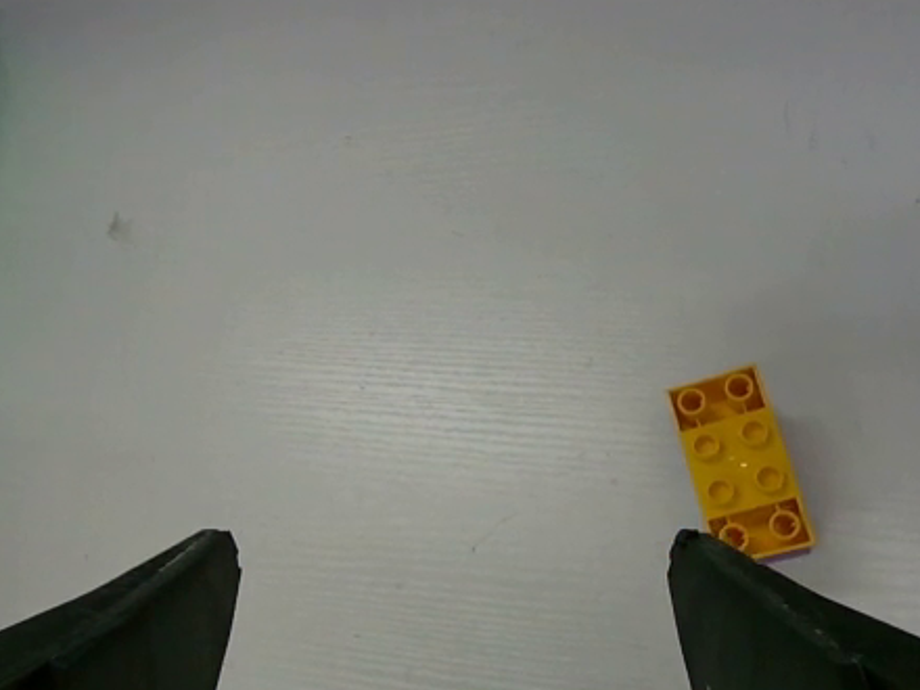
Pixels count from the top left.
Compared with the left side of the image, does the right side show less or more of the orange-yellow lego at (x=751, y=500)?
more
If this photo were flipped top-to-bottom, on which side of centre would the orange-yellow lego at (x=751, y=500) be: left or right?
right
